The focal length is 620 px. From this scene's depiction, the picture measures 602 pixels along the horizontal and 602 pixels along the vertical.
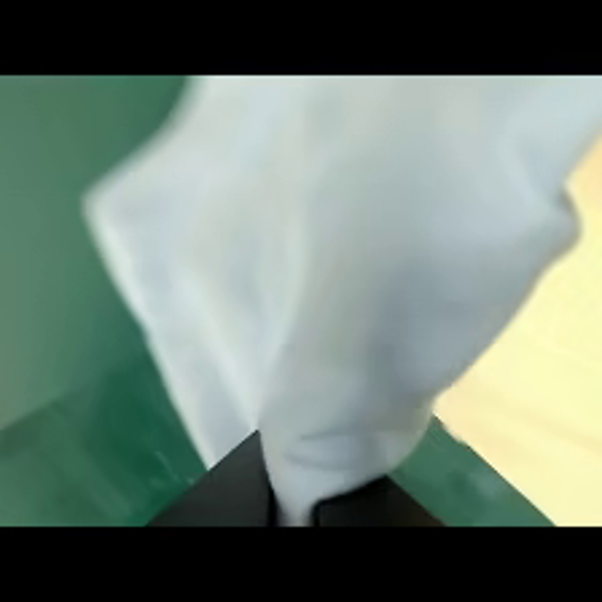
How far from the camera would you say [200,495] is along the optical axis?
0.391 feet
